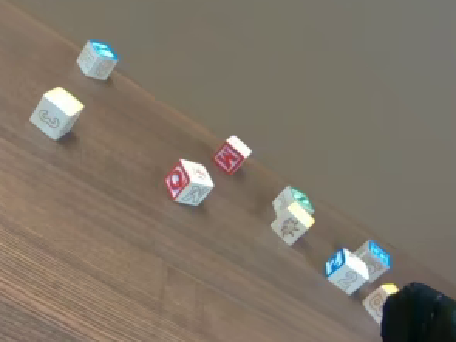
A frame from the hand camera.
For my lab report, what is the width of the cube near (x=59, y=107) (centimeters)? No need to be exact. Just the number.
3

